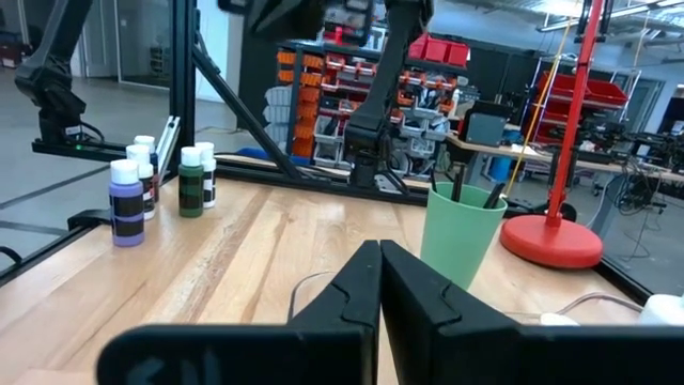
Question: Would a robot be mistaken if it reported that the purple bottle at pixel (x=124, y=186) appears right of the green cup in the camera image?
Answer: Yes.

Question: If the camera were centred on the green cup and should pan to centre the purple bottle at pixel (x=124, y=186), which pan direction would be an error, left or right?
Answer: Right.

